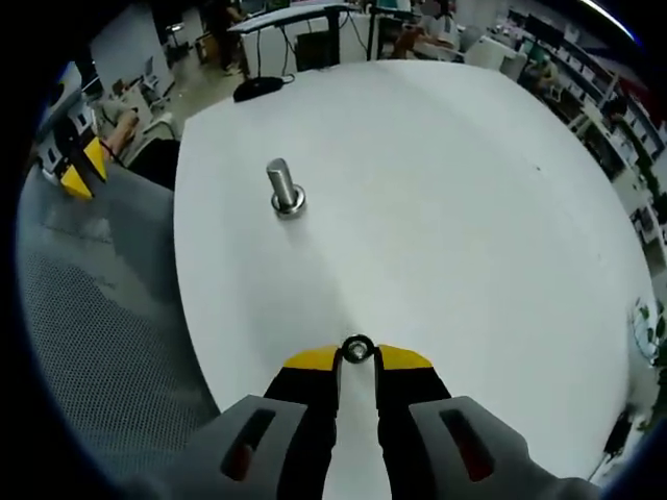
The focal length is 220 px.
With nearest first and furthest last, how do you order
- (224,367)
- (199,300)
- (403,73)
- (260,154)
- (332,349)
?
1. (332,349)
2. (224,367)
3. (199,300)
4. (260,154)
5. (403,73)

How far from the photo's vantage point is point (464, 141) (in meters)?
0.30

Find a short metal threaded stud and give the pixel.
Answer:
(282,188)

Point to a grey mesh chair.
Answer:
(93, 311)

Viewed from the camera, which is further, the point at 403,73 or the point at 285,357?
the point at 403,73

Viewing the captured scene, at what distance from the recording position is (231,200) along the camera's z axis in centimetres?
24.4

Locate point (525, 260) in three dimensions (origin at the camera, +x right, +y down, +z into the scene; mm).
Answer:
(230, 14, 216)

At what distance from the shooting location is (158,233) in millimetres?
223

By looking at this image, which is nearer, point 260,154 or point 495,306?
point 495,306

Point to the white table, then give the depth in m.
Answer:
[439,188], 0.254 m

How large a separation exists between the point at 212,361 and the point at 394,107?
0.46 meters

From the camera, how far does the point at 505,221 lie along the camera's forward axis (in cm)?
23.8

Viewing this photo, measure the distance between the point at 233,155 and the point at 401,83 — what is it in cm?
38.9

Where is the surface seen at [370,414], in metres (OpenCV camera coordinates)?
(0.020, 0.145, 0.156)

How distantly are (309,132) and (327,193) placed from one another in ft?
0.41

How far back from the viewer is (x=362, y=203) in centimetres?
24.1

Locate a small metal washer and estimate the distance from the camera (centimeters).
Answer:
[357, 348], 12.5 centimeters

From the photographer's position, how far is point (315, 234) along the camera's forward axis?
22.5cm

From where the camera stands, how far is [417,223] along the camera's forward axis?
23.2 centimetres

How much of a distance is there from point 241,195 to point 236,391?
223 millimetres

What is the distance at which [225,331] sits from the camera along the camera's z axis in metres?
0.18
